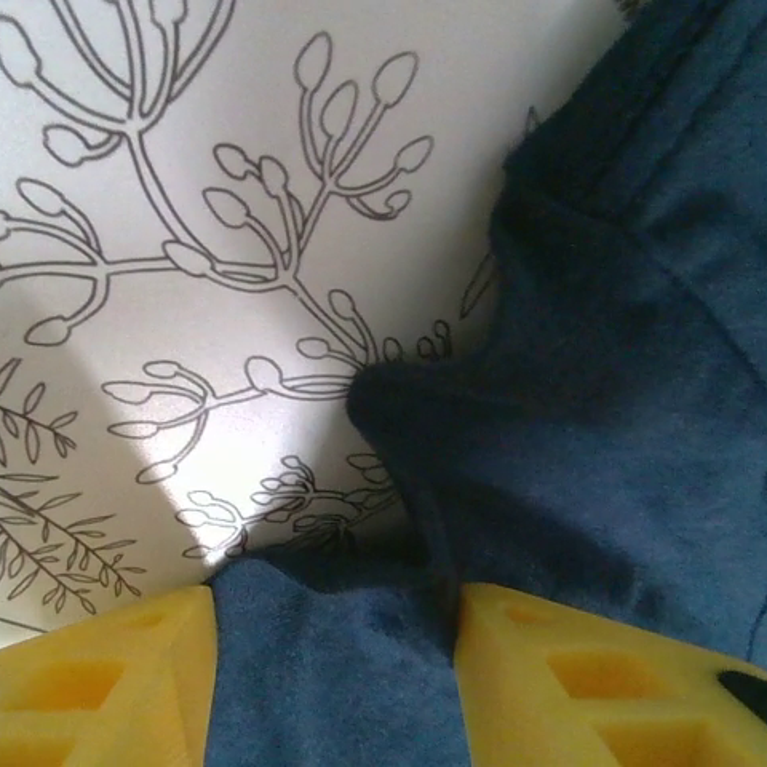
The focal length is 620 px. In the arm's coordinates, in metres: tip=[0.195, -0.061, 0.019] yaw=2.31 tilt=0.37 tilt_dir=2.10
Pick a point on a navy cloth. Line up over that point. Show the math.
Navy cloth: at (646, 315)
Where the gripper would land: (332, 606)
Error right in the picture: about 0.042 m
Error up in the picture: about 0.043 m
Picture right, in the arm's axes = (cos(yaw), sin(yaw)) = (cos(2.31), sin(2.31)) = (-0.674, 0.739)
Picture up, in the arm's axes = (-sin(yaw), cos(yaw)) = (-0.739, -0.674)
Move = error right * picture right + error up * picture up = 0.042 * (-0.674, 0.739) + 0.043 * (-0.739, -0.674) = (-0.060, 0.002) m
Goal = tip + move = (0.195, -0.061) + (-0.060, 0.002) = (0.135, -0.059) m
Length of the move = sqrt((-0.060)^2 + 0.002^2) = 0.060 m
Lined up to begin with (within 0.02 m)? 0.060 >= 0.02, so no
